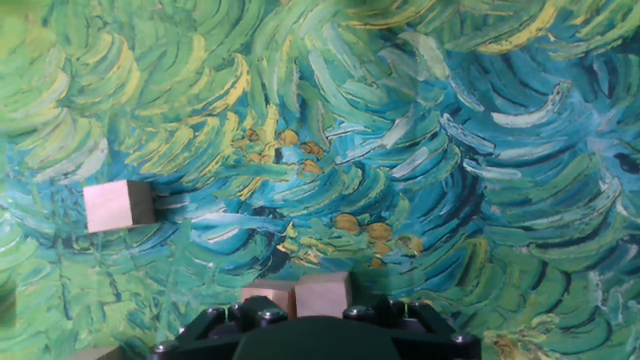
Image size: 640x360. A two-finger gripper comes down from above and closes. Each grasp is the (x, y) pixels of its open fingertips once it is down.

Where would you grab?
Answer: [[74, 182], [184, 217]]

